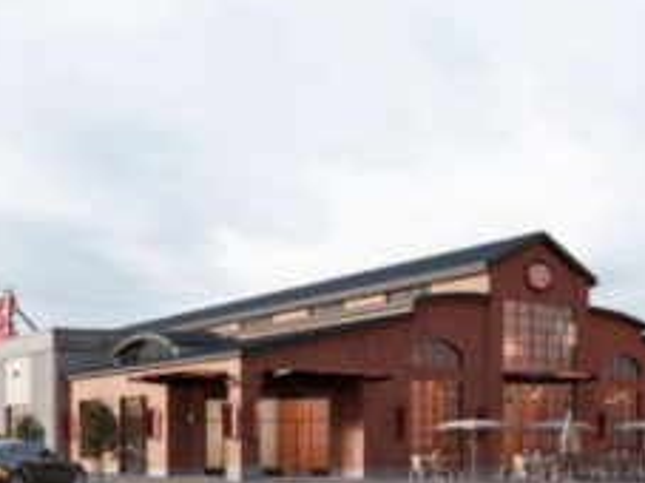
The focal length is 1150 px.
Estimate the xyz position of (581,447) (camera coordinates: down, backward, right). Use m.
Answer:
(8.82, -48.82, 11.04)

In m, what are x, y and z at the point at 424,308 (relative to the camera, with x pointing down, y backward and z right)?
(2.61, -44.57, 3.97)

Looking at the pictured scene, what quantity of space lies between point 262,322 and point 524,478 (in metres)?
20.3

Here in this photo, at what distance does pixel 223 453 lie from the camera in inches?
1781

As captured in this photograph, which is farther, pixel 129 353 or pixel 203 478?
pixel 129 353

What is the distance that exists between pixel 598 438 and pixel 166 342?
756 inches

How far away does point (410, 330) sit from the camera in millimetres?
44104

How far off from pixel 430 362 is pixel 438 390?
1.21 meters

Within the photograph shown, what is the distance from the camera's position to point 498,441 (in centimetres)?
4619

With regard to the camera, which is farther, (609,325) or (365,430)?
(609,325)

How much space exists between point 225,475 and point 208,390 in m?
4.92

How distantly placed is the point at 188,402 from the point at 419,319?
9745 mm

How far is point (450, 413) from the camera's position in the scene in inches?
1766

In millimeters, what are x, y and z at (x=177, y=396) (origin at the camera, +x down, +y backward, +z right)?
(6134, -45100, -5734)

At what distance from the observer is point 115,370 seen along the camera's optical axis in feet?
158

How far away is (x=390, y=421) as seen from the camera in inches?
1690

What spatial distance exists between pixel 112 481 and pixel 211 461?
6.53 metres

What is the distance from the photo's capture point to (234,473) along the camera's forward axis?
1559 inches

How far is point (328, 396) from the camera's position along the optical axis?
43.7 m

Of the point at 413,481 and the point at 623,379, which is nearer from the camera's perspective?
the point at 413,481

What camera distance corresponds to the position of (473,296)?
46.0 m
